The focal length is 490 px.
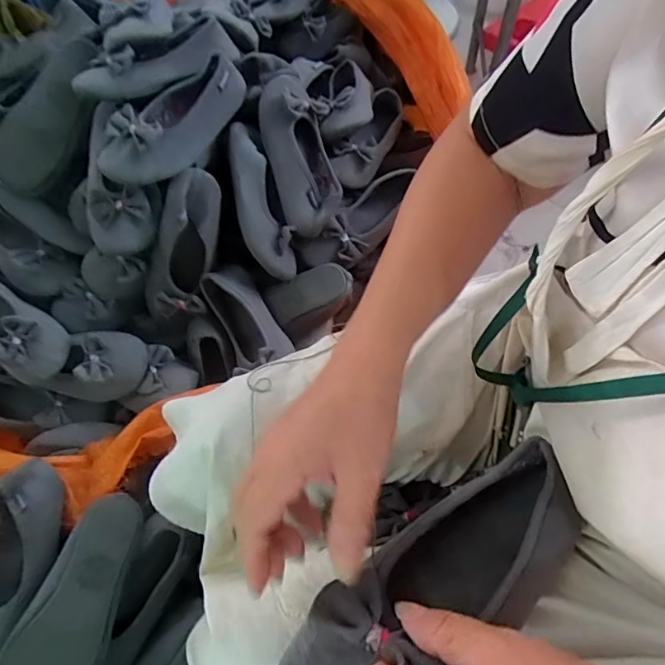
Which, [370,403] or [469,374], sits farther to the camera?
[469,374]

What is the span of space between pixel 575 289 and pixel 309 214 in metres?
0.502

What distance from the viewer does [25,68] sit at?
939 mm

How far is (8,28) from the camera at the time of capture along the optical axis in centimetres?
127.2

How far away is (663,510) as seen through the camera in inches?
8.73

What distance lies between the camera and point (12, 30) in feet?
4.184

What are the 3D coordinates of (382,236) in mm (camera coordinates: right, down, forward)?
(80, -154, 788)

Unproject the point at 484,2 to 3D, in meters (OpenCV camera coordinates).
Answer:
(0.364, -0.789, 1.178)

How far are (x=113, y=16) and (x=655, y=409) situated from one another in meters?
0.881

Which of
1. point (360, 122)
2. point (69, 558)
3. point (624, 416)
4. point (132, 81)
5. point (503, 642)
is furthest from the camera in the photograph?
point (360, 122)

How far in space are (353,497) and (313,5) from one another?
3.168 feet

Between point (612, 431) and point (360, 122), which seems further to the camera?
point (360, 122)

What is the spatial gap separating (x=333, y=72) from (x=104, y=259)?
1.729 ft

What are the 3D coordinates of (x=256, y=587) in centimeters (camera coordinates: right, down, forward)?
(-4.3, 14.4, 27.8)

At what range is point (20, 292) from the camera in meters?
0.739

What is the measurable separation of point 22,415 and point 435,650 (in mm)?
738

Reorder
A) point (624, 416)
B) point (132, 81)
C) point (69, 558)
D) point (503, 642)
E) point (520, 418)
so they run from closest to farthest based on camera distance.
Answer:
1. point (503, 642)
2. point (624, 416)
3. point (520, 418)
4. point (69, 558)
5. point (132, 81)

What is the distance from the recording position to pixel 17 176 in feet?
2.537

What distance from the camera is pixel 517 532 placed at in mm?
336

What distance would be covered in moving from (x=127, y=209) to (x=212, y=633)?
554 millimetres

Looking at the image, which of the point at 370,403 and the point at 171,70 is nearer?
the point at 370,403

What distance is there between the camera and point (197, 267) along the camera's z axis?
2.358ft

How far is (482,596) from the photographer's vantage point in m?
0.320
